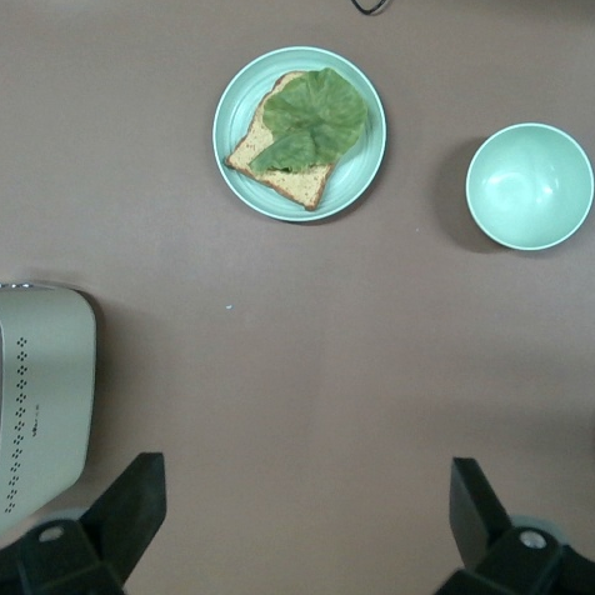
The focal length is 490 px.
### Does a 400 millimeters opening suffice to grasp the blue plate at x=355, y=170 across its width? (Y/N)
Y

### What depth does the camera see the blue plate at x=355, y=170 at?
56.6 centimeters

